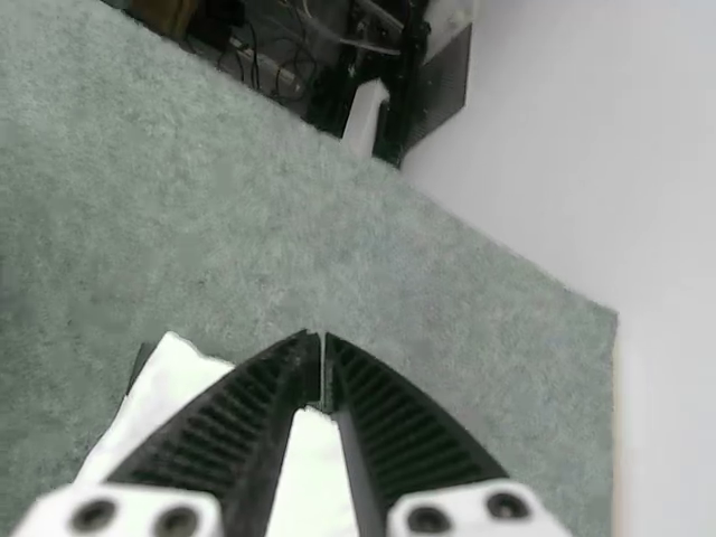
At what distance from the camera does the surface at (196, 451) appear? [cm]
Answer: 8.8 centimetres
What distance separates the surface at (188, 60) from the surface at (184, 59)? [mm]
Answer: 3 millimetres
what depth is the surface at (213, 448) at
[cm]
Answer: 9.0 centimetres
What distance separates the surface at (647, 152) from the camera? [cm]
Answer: 57.2 centimetres
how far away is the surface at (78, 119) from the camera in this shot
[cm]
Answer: 31.9 centimetres
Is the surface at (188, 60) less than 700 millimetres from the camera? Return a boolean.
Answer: true
